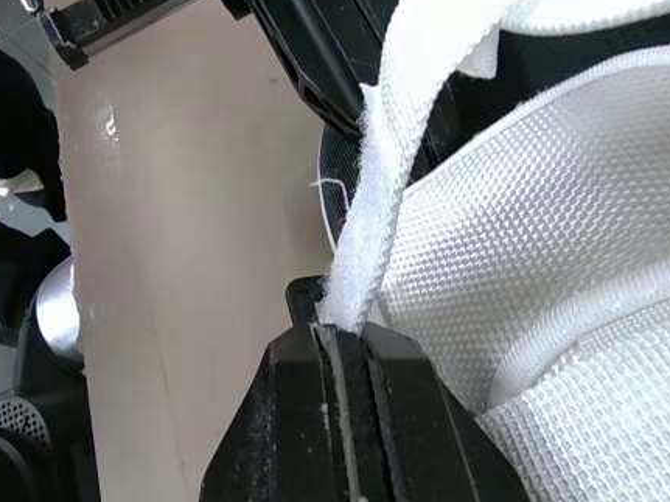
camera range to the point at [184, 187]: 20.6 centimeters
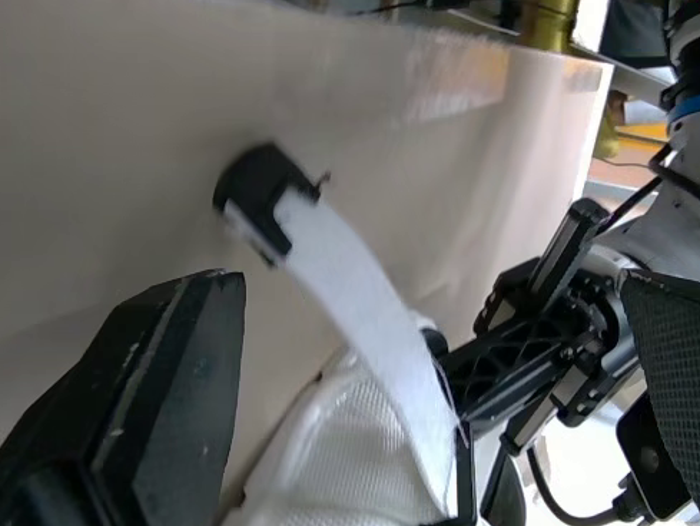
camera range to the point at [576, 211]: 18.6 centimeters
